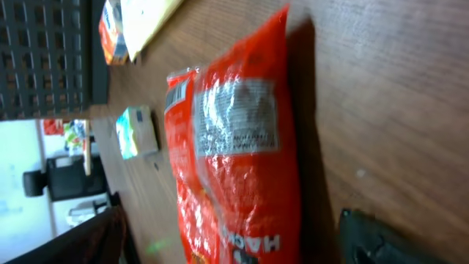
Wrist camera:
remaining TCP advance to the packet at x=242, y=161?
The gripper's remaining advance to be level with the packet at x=242, y=161 is 1.3 centimeters.
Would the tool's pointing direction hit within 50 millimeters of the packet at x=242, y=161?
Yes.
